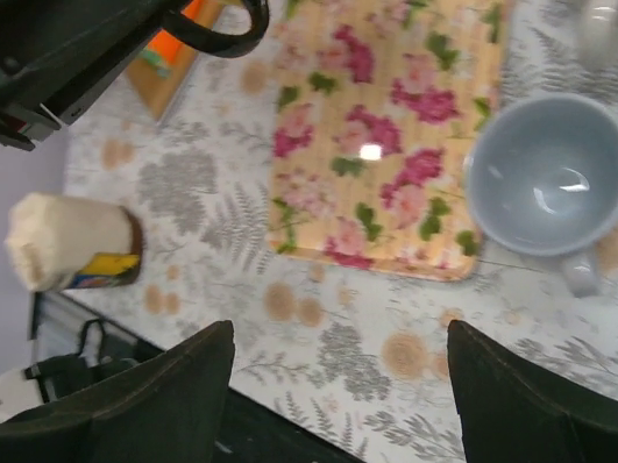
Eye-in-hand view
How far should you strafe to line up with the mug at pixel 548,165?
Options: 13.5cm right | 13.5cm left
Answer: 13.5cm right
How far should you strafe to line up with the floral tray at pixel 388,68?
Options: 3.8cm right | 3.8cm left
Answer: 3.8cm right
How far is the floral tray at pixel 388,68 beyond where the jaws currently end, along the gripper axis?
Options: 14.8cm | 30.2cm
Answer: 30.2cm
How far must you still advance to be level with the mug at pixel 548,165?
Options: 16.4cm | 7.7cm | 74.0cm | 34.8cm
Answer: 16.4cm
